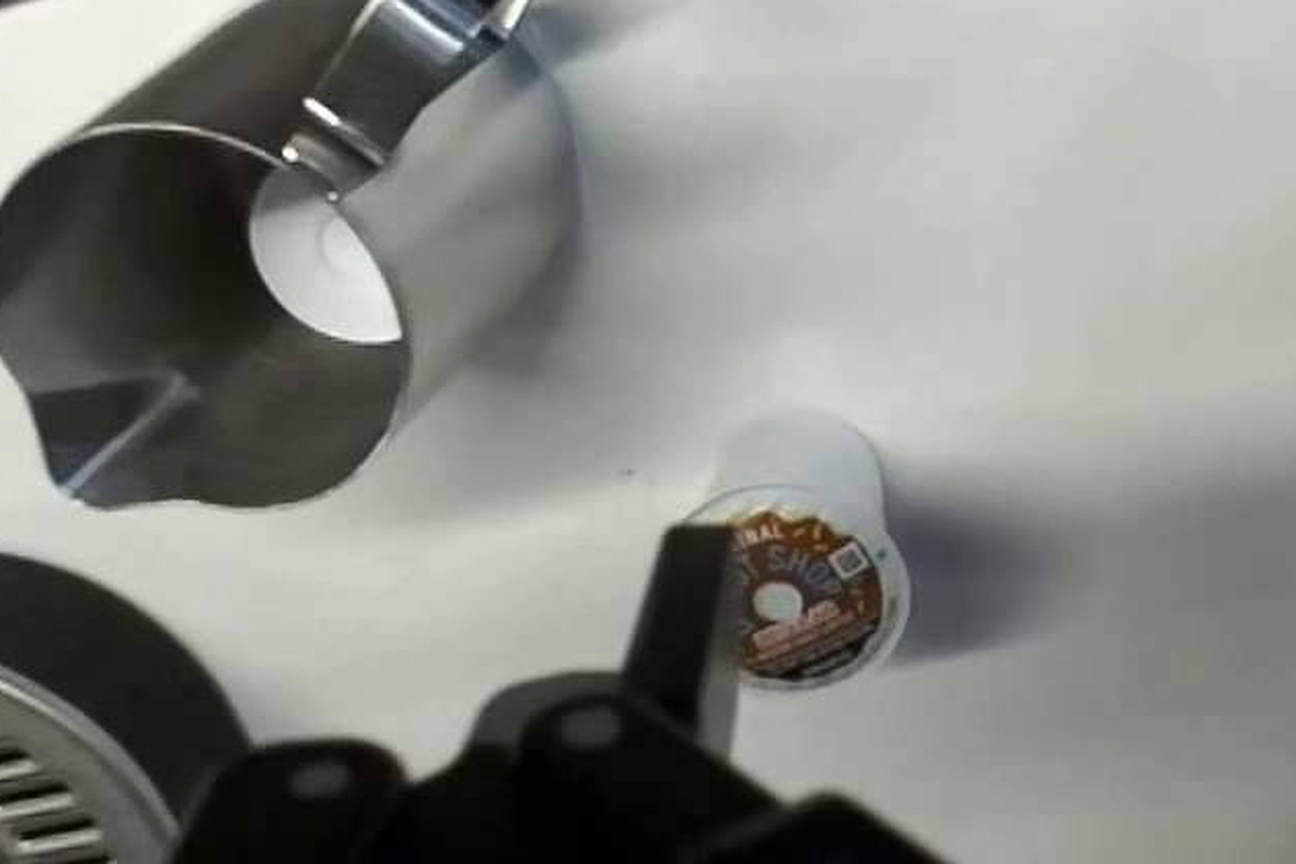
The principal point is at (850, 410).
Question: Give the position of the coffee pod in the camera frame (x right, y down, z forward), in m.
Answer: (-0.009, 0.037, 0.293)

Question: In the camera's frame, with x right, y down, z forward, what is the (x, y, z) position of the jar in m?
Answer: (-0.063, -0.038, 0.258)

